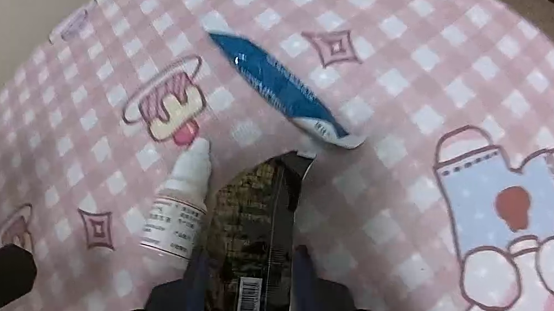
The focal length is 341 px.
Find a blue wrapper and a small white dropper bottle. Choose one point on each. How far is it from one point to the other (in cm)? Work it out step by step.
Blue wrapper: pixel (276, 78), depth ≈ 15.2 cm
Small white dropper bottle: pixel (177, 210), depth ≈ 13.6 cm
Difference across the image ≈ 7.2 cm
Depth difference = 15.2 - 13.6 = 1.6 cm
Distance = sqrt(difference across the image^2 + depth difference^2) = sqrt(7.2^2 + 1.6^2) = 7.4 cm
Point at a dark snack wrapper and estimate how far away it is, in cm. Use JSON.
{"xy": [248, 238], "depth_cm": 12.4}
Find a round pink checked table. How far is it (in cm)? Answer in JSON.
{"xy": [414, 95], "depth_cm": 14.4}
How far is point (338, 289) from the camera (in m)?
0.093
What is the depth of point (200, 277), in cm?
10.0
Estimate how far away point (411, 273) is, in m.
0.128
